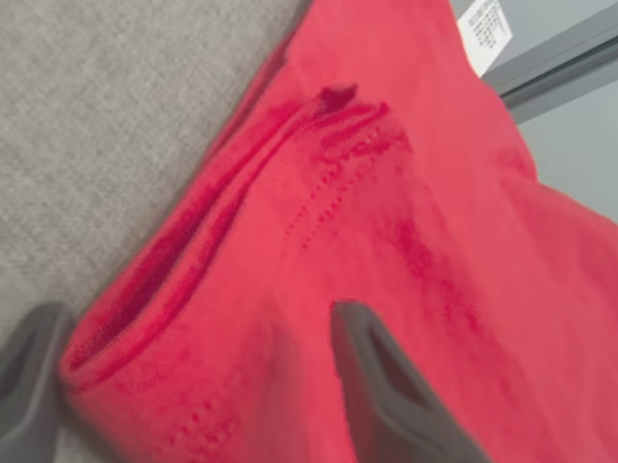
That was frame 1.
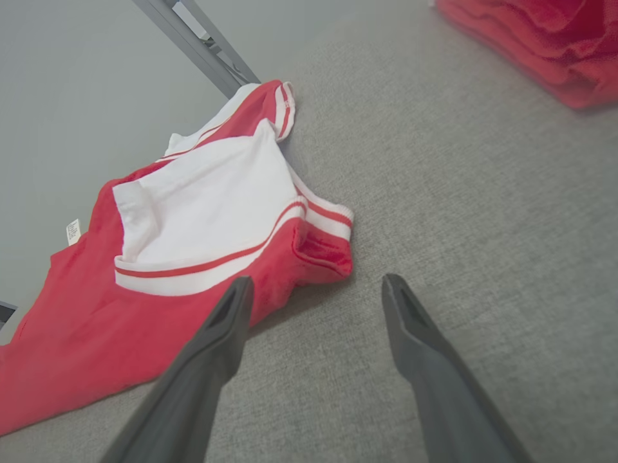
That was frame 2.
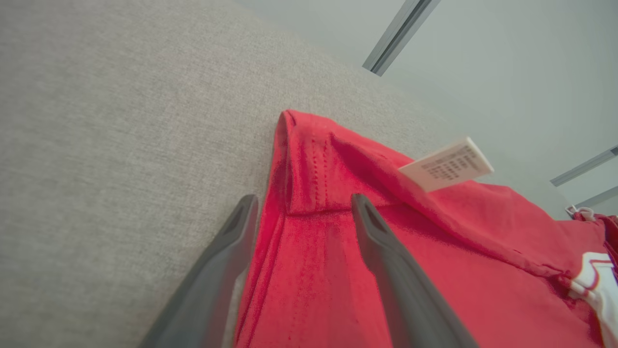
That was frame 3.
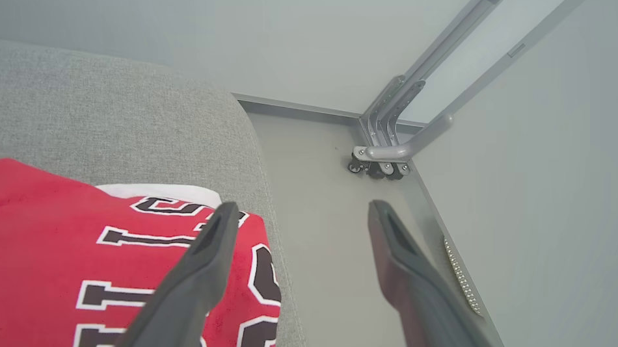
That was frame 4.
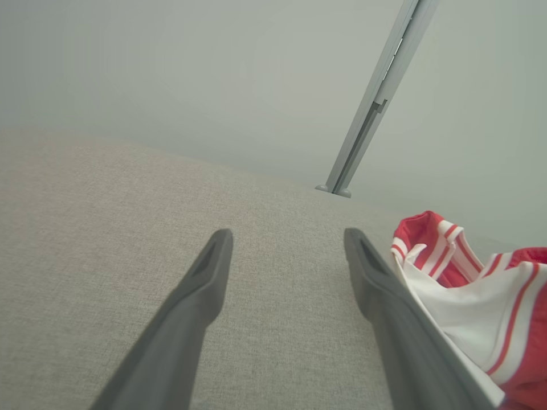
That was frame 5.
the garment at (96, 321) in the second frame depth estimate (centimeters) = 23.3
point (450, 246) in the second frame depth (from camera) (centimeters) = 11.4
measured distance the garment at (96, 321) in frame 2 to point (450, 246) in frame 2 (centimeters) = 25.0
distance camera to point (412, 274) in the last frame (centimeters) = 20.9
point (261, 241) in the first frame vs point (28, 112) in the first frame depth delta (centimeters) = 2.5
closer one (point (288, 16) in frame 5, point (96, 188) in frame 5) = point (96, 188) in frame 5
